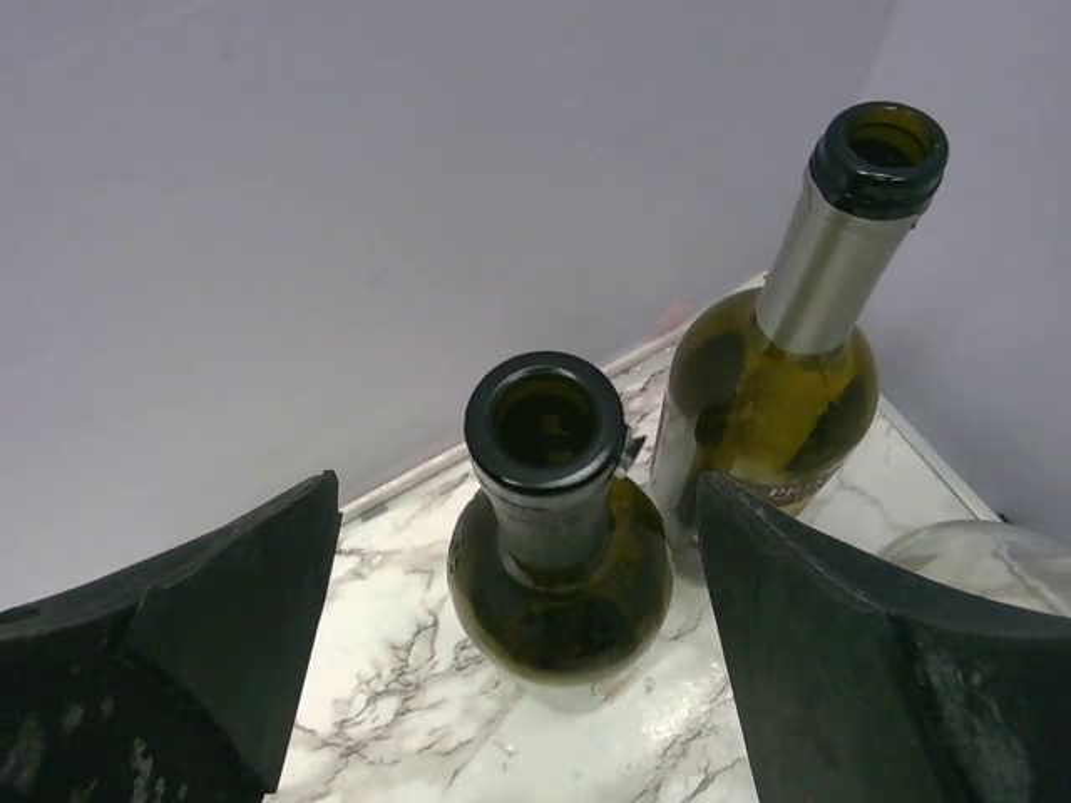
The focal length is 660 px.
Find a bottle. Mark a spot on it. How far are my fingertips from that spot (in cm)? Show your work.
Where the fingertips would meet: pixel (514, 492), depth ≈ 14.9 cm
Bottle: pixel (559, 572), depth ≈ 16.8 cm
Forward = object depth - fingertip depth = 16.8 - 14.9 = 1.9 cm
Right of the fingertips ≈ 1.1 cm
Down from the fingertips ≈ 2.3 cm
Distance = √(forward² + right² + down²) = √(1.9² + 1.1² + 2.3²) = 3.2 cm
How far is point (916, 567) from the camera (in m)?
0.242
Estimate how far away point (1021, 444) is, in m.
0.389
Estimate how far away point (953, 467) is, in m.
0.447
